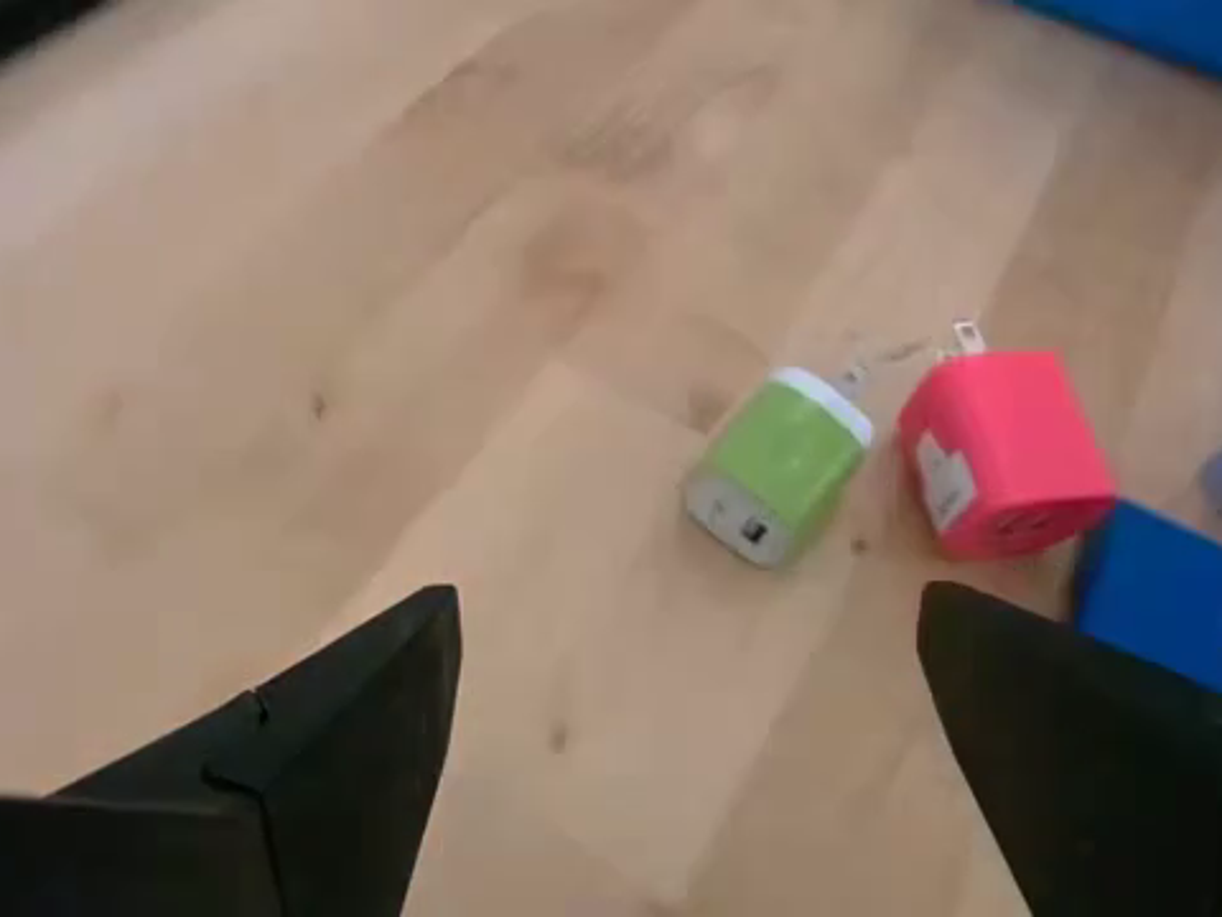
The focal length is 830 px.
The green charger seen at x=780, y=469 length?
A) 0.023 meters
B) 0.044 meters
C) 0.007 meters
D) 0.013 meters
B) 0.044 meters

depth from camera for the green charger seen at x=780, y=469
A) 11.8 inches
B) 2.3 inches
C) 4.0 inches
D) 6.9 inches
D) 6.9 inches

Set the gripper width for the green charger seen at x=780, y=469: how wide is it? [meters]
0.029 meters

